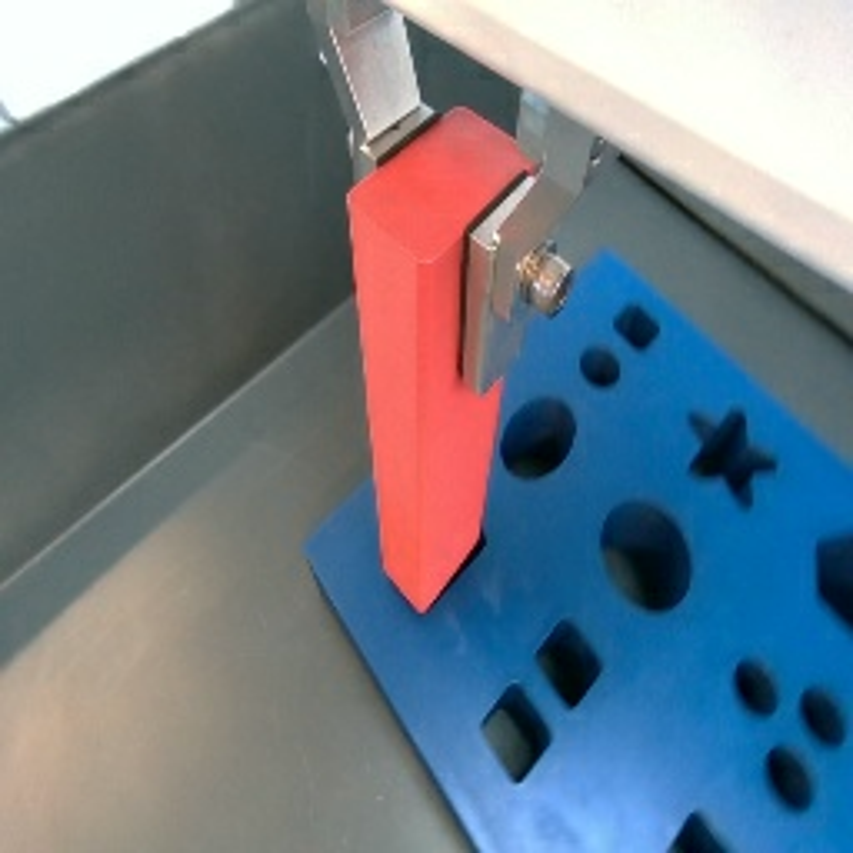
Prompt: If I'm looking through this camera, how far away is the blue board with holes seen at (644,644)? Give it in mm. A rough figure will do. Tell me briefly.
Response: That's 227 millimetres.

